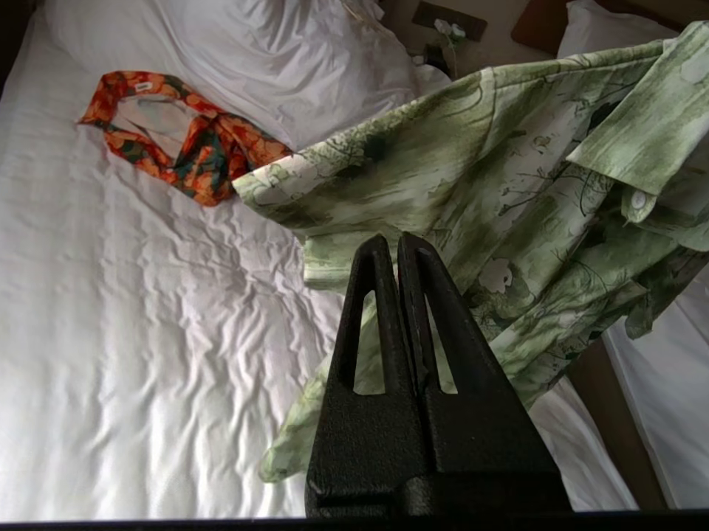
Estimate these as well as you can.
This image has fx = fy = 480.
In the actual world, the point at (190, 178) is how far from the point at (132, 125), in millimeters? -> ~192 mm.
how far is the point at (80, 145) from the point at (611, 22) in real life
(in millimeters) -> ~2018 mm.
Tell which is farther away: the point at (132, 125) or the point at (611, 22). -> The point at (611, 22).
Do you think the point at (485, 24) or the point at (221, 110) is closer to the camera? -> The point at (221, 110).
What's the spatial distance between the point at (485, 24) and the point at (234, 218), in millimeters? -> ~1680 mm.
How far off is the point at (80, 145) from whoever took this picture, in millimeters? -> ~996 mm.
